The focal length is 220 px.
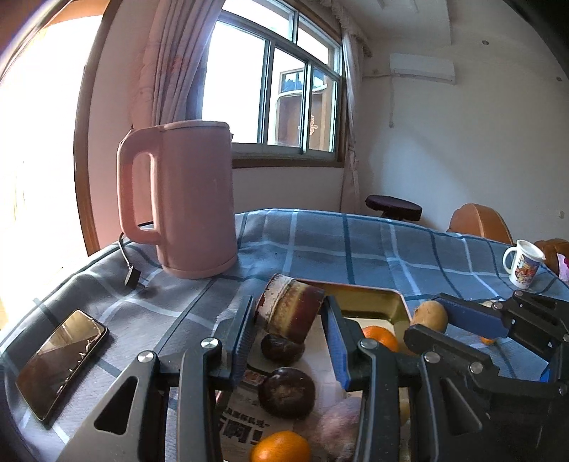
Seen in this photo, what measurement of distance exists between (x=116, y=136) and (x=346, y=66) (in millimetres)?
2281

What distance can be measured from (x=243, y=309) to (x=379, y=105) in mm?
2869

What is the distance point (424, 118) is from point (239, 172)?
7.196 ft

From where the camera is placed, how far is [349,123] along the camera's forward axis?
2088 mm

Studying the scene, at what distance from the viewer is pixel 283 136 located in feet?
5.313

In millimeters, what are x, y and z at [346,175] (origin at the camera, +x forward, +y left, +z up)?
(2372, -692, 804)

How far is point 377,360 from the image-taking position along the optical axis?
0.067 metres

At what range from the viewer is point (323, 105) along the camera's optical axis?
1960 millimetres

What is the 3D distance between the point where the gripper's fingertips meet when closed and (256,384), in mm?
89

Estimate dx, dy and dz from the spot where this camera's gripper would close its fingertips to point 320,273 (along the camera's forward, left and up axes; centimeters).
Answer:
(21.3, -5.5, -1.0)

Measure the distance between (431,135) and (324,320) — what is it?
2701 millimetres

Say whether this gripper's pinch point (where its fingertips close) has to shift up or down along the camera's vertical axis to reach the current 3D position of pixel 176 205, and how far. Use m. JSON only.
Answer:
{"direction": "up", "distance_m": 0.089}

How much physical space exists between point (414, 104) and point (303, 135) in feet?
4.908

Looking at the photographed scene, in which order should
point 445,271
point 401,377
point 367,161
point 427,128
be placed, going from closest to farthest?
point 401,377 < point 445,271 < point 427,128 < point 367,161

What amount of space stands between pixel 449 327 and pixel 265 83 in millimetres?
1635

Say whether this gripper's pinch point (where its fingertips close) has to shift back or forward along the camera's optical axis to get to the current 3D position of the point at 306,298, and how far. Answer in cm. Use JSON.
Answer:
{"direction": "back", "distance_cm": 2.4}

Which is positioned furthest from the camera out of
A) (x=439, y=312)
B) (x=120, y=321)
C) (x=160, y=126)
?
(x=160, y=126)

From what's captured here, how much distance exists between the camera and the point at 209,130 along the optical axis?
251mm

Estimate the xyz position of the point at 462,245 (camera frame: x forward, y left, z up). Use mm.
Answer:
(392, -416, -1)

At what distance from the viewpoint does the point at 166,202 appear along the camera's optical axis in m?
0.264

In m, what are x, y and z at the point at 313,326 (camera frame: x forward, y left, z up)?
(0.234, -0.030, -0.092)

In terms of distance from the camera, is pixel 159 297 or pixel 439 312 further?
pixel 159 297

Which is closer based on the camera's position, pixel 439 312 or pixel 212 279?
pixel 439 312

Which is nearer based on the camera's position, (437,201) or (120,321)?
(120,321)

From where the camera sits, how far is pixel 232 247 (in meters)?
0.354

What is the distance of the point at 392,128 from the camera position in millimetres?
2104

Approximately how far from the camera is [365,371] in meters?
0.067
